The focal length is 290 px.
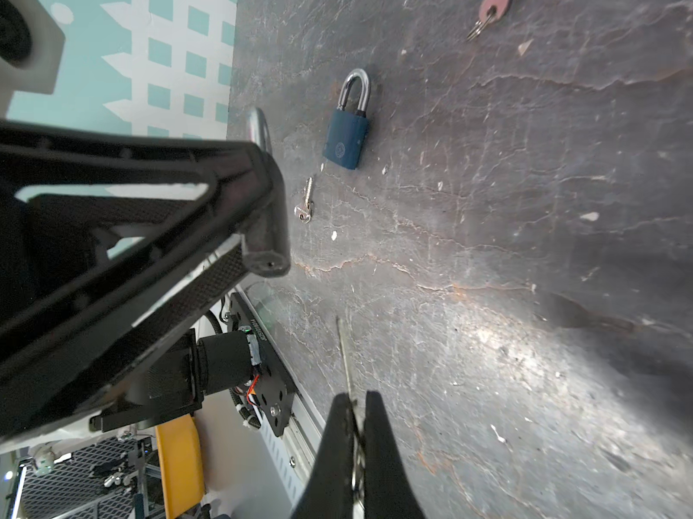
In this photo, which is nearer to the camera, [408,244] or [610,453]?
[610,453]

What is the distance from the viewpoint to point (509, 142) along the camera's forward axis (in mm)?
131

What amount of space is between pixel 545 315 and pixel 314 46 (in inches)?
10.72

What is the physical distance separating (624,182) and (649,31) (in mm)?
48

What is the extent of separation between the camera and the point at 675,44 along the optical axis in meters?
0.09

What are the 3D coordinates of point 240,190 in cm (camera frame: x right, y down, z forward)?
(-2.7, -1.7, 7.5)

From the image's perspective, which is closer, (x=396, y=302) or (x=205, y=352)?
(x=396, y=302)

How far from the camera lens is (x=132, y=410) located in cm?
27.4

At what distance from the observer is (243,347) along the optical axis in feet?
1.17

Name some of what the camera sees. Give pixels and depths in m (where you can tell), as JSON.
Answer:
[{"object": "gripped padlock", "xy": [258, 128]}, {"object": "large blue padlock", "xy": [346, 139], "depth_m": 0.207}, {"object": "loose key", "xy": [306, 202], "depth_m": 0.273}]

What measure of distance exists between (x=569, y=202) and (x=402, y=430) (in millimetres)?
160

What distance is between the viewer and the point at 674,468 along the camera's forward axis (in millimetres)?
95

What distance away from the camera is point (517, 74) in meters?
0.13

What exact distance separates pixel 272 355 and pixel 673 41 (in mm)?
363

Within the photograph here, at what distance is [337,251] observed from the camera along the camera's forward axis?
9.59 inches

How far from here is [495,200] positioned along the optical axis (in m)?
0.14

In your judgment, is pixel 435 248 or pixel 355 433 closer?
pixel 355 433

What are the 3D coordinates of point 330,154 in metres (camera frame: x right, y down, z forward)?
(-0.012, -0.076, 0.223)
